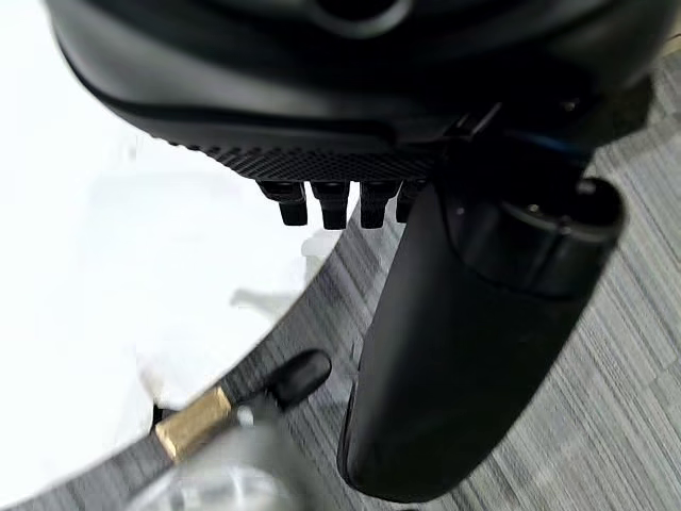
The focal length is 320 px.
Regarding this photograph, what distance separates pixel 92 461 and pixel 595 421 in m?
0.858

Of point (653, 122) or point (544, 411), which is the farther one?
point (653, 122)

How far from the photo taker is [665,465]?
0.700 m

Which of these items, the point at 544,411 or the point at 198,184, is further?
the point at 544,411

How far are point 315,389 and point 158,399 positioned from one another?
0.408m

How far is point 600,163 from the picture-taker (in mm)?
809

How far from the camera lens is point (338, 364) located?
624 millimetres

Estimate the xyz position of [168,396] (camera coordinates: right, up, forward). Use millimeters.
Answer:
(-133, -91, 229)

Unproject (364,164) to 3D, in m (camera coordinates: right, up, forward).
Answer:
(0.002, 0.022, 0.069)

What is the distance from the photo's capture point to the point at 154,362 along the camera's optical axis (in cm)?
23.3

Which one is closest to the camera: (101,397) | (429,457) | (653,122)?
(429,457)

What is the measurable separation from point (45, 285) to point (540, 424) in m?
0.808

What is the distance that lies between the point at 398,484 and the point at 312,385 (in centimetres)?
55.7

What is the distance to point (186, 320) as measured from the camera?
0.243m

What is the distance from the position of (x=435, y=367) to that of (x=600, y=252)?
3.3 centimetres

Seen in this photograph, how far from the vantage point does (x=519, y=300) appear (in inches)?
2.01

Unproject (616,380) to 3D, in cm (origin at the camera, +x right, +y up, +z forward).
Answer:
(57.3, -24.9, 71.4)

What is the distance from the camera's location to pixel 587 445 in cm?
67.8

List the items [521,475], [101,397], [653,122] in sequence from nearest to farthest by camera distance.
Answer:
[101,397] → [521,475] → [653,122]

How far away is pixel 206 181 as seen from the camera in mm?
266

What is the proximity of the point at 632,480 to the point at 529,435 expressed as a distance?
260 mm

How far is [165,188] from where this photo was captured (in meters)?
0.260

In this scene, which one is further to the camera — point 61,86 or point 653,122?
point 653,122
